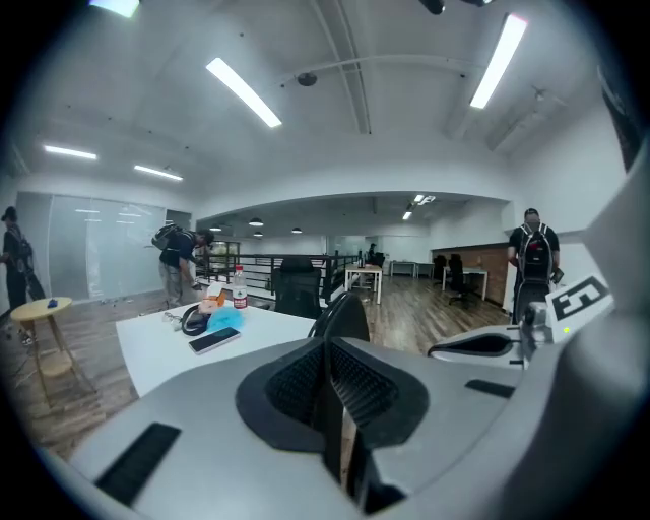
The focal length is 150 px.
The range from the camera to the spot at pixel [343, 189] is 2.71 m.
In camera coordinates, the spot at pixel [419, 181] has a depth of 2.28 m.
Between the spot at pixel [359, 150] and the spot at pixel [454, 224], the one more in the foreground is the spot at pixel [359, 150].
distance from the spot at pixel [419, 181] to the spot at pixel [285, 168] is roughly 2.74 m
